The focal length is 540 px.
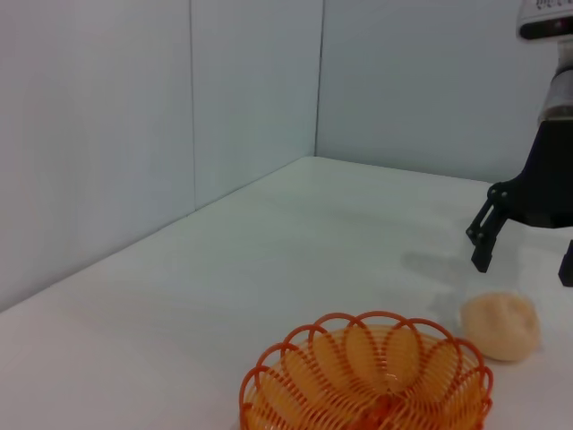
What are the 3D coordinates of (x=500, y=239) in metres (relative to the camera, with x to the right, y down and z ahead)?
(0.275, 0.028, 0.688)

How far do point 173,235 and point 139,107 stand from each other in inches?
6.20

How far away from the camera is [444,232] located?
70.4cm

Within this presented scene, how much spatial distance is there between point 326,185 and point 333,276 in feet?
1.036

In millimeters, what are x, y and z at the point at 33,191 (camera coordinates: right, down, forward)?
(-222, -23, 494)

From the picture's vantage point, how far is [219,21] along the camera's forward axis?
688mm

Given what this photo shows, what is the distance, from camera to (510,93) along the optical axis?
0.862 meters

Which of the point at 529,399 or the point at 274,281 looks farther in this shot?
the point at 274,281

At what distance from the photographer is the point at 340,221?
0.724m

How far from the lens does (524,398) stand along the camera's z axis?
406 millimetres

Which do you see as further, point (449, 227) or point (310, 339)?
point (449, 227)

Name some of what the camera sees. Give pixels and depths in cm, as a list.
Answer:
- pastry [502,325]: 43.9 cm
- basket [367,380]: 38.3 cm

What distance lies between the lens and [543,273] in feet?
1.976

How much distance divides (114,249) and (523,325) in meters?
0.416

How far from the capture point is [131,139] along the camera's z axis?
0.591m

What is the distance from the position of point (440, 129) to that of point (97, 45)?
600 millimetres

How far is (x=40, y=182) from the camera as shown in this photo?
1.638ft

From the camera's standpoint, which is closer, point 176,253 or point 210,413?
point 210,413
